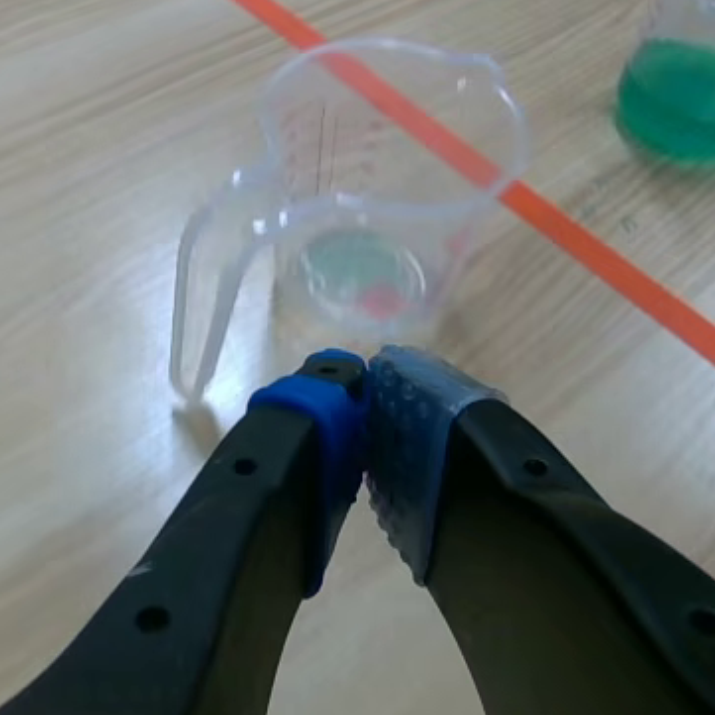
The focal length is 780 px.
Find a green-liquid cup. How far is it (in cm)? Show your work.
Location: (692, 105)
Edges: (671, 159), (714, 51)
Apparent size = √((714 - 671)² + (159 - 51)²) = 116 px
Real size ≈ 5.8 cm
Depth = focal length × real size / apparent size = 780 × 5.8 / 116 = 39.0 cm
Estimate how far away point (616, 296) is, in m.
0.34
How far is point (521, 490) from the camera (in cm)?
8.0
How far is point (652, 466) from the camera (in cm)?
29.5
